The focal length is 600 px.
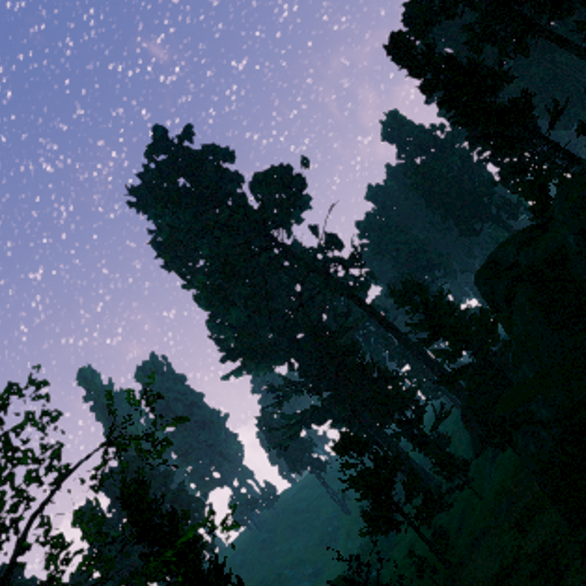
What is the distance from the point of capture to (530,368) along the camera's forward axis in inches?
1323

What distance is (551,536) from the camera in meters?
24.8

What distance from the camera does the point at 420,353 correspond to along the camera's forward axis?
234 ft

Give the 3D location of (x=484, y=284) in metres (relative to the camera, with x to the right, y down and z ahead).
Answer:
(13.01, -0.44, 41.32)

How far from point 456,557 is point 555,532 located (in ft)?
70.5

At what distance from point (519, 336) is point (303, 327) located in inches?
1778

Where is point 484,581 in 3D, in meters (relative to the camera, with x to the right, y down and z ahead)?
(9.75, 14.84, 30.26)

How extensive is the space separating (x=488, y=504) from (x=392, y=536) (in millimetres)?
37857

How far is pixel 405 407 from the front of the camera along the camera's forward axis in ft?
218

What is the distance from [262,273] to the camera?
7708cm

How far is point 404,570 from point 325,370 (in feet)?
77.1

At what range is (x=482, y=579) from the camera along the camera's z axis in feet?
102

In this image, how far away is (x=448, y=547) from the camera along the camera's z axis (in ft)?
185

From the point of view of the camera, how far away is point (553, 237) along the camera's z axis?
1337 inches

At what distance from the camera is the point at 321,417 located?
73914 millimetres

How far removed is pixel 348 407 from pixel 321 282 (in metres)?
15.7

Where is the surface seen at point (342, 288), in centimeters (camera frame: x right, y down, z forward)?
(541, -31, 6673)
